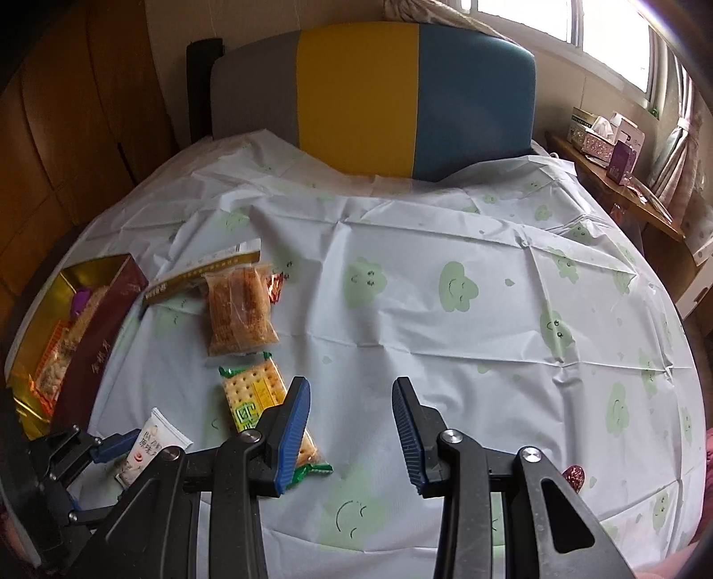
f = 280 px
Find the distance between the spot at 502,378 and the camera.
208 millimetres

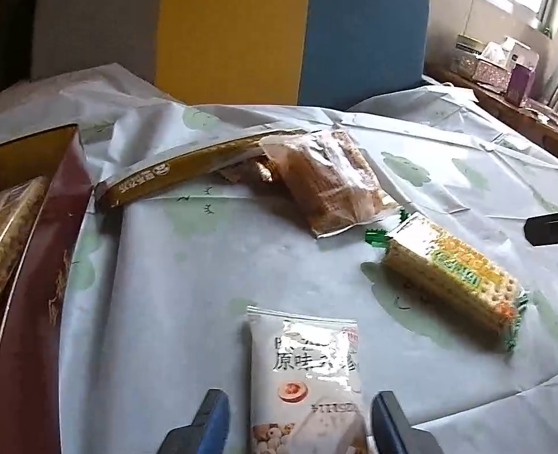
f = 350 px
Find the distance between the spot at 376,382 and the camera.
137 millimetres

